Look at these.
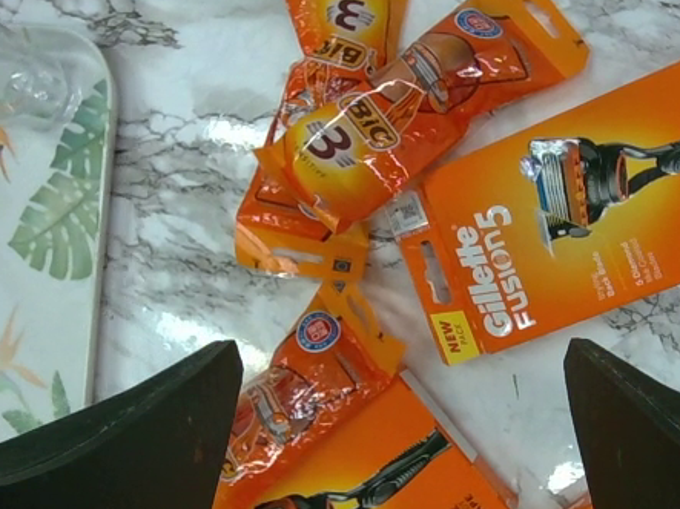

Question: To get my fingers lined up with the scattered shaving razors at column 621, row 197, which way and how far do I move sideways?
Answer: 10.3 cm right

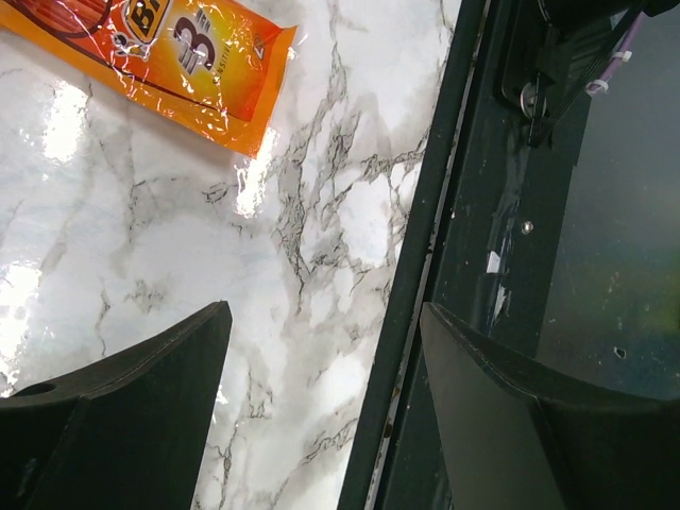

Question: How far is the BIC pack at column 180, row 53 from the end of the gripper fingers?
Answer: about 12.9 cm

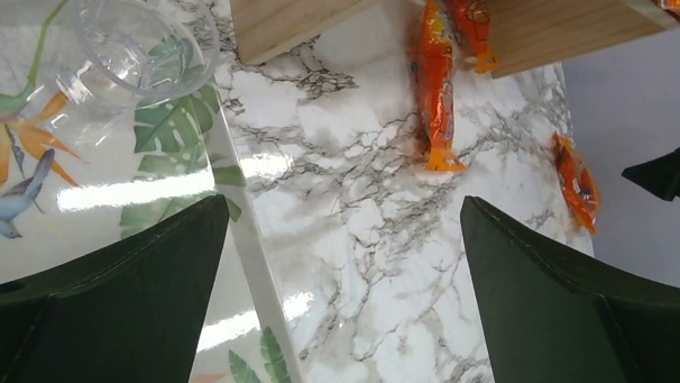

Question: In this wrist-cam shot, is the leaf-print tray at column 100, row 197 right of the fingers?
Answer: no

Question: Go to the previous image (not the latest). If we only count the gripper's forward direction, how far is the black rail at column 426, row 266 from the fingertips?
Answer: about 10.4 cm

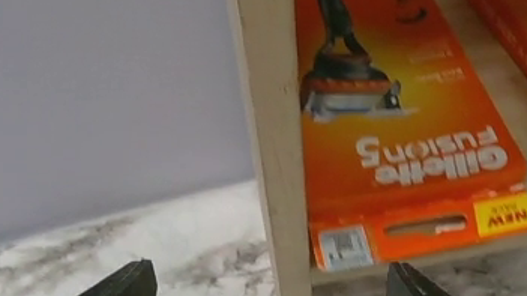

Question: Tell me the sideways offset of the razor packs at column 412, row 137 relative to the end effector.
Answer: 6.0 cm right

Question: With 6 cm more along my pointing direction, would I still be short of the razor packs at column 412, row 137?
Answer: yes

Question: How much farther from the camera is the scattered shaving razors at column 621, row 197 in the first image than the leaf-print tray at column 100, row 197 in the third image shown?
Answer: 6.0 cm

